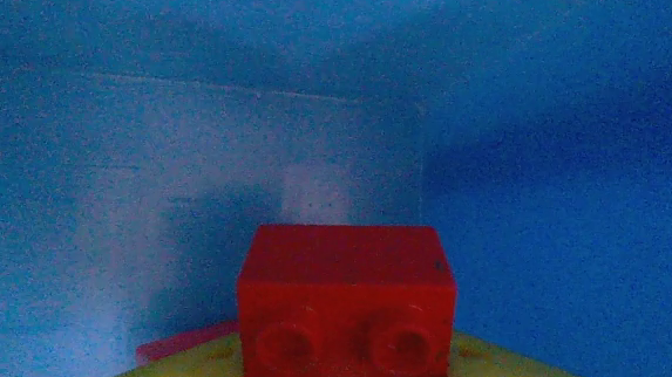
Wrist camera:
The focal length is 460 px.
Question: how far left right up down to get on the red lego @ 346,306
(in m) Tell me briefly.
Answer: About 0.000 m to the right and 0.030 m up.

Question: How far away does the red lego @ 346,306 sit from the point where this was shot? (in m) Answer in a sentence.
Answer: That's 0.063 m.

